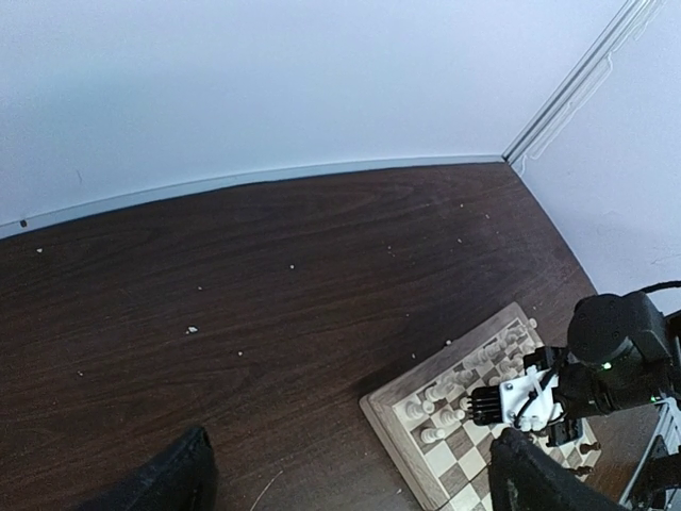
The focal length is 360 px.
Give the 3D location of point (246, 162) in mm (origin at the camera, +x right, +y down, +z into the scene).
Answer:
(-143, -143, 469)

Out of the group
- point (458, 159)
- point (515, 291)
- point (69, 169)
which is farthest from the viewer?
point (458, 159)

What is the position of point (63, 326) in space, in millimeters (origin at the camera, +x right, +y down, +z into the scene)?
(-293, 61, 283)

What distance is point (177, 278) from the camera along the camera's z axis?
14.18 inches

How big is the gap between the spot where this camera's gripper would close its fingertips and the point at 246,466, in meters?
0.26

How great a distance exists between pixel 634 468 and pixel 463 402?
459 millimetres

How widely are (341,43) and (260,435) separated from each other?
0.43 m

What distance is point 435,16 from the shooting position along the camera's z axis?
379 mm

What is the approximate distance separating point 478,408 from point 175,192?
420 millimetres

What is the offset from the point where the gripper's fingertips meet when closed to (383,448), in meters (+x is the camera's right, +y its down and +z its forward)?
(0.034, 0.138, 0.250)

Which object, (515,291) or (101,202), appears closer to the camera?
(101,202)

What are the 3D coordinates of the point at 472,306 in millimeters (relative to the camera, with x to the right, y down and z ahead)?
(176, 57, 492)

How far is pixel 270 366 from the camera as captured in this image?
35.0 cm

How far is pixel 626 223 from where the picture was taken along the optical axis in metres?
0.62

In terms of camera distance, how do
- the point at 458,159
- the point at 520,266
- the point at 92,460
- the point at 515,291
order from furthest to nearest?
the point at 458,159
the point at 520,266
the point at 515,291
the point at 92,460

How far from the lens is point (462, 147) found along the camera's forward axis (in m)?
0.70

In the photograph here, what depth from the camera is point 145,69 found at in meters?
0.28

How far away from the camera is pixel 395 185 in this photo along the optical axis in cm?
56.7

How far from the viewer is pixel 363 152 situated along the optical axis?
1.888ft

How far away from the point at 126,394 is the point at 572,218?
0.90 meters

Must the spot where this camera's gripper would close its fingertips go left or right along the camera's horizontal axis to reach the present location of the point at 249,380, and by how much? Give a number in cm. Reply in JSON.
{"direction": "left", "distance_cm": 10.1}

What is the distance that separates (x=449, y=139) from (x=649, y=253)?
50.4cm

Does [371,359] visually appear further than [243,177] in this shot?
No

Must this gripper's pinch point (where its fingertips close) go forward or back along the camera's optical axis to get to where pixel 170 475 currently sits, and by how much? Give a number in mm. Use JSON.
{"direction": "back", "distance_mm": 26}

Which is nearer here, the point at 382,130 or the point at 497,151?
the point at 382,130

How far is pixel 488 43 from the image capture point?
18.00 inches

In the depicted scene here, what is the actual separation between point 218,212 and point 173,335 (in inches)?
6.59
